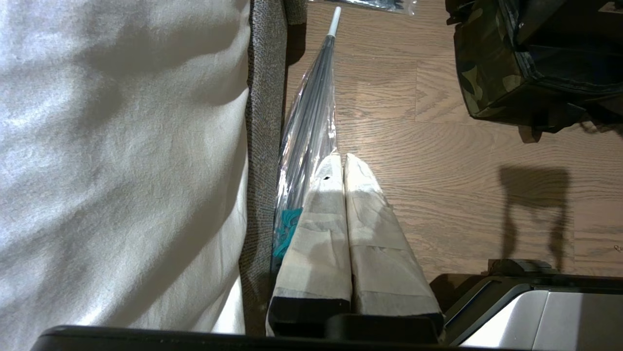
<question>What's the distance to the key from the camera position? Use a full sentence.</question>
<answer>I don't see any key in this image.</answer>
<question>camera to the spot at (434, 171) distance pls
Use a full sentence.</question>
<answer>From the lens, the spot at (434, 171) is about 630 mm away.</answer>
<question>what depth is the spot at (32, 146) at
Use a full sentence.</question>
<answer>The picture puts the spot at (32, 146) at a depth of 95 mm.</answer>
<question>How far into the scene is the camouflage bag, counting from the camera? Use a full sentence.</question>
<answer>The distance from the camera to the camouflage bag is 560 mm.</answer>
